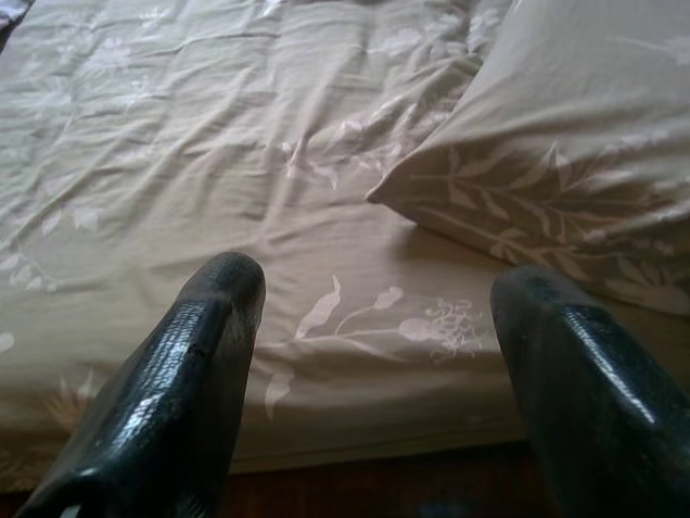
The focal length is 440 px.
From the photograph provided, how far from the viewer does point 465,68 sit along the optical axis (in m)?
0.563

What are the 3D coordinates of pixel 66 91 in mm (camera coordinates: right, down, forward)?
(-398, -239, 615)

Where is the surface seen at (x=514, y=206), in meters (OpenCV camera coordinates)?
(0.151, -0.047, 0.386)

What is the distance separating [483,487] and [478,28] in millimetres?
750

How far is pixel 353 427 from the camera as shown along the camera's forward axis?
0.419 metres

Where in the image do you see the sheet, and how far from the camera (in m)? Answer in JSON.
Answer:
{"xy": [215, 162], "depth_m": 0.517}

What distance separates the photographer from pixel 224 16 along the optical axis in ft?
2.224

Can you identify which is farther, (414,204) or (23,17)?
(23,17)

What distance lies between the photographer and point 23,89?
62.3 cm

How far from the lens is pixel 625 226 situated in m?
0.338

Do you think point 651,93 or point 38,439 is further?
point 38,439

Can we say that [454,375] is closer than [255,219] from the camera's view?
Yes

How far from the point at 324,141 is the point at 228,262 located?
45.0cm

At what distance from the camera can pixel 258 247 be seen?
45.6 cm

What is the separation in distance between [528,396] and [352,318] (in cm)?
32.5

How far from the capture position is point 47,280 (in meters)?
0.453

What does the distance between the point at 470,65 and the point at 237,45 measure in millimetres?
339

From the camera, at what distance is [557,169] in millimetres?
350
